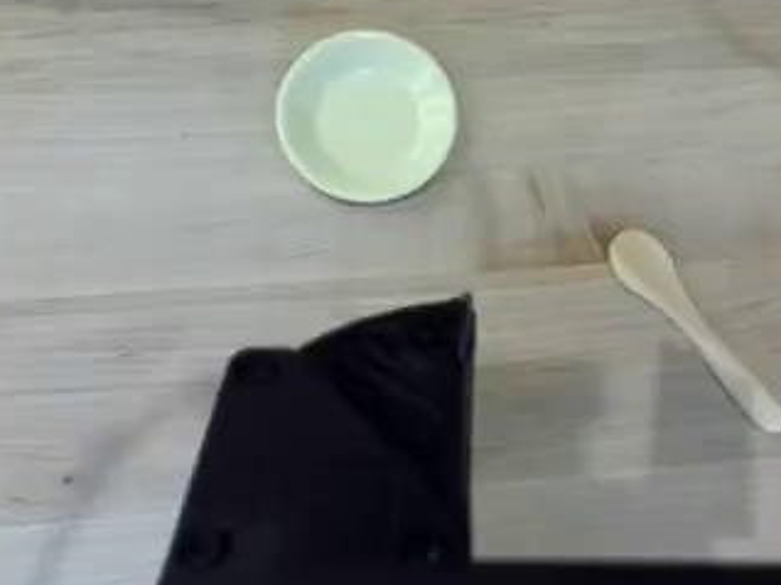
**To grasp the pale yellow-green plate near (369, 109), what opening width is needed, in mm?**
78 millimeters

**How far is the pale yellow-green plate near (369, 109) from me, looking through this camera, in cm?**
40.5 centimeters

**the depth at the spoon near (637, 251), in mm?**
404 millimeters

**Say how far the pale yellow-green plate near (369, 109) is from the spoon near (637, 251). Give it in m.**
0.137 meters

